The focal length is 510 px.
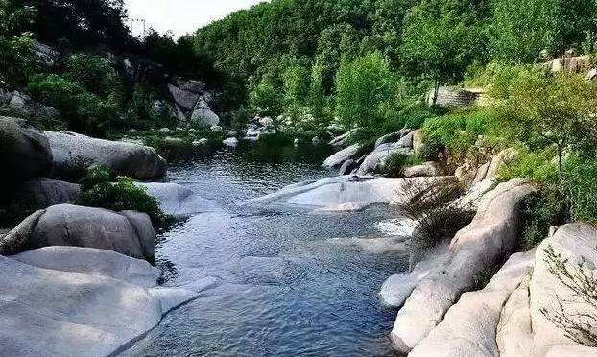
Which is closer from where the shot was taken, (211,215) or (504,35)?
(211,215)

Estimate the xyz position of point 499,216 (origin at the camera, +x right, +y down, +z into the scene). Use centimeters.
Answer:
(722, 136, 1834)

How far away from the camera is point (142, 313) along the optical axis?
50.8ft

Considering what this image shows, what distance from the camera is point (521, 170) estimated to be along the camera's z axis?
963 inches

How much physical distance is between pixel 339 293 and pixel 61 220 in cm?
1070

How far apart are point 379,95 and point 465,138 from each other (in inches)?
776

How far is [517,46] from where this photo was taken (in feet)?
177

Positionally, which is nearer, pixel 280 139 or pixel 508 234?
pixel 508 234

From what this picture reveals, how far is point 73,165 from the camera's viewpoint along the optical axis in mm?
30938

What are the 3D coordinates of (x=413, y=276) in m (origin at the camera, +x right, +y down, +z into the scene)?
(3.98, 3.42, 17.75)

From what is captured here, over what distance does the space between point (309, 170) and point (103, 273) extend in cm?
3114

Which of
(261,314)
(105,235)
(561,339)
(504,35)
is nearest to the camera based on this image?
(561,339)

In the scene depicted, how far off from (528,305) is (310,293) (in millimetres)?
7855

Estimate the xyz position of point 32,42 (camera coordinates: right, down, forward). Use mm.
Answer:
(-9364, -4775, 17969)

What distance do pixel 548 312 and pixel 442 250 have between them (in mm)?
8646

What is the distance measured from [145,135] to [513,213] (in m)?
58.4

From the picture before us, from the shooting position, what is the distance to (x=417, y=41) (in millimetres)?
61750

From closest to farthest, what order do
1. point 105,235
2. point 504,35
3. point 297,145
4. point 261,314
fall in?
1. point 261,314
2. point 105,235
3. point 504,35
4. point 297,145

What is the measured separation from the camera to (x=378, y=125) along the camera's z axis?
2170 inches

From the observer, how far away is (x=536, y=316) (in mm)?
11227

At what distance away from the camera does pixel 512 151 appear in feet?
94.4

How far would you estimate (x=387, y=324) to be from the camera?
50.4ft

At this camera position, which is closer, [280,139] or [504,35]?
[504,35]
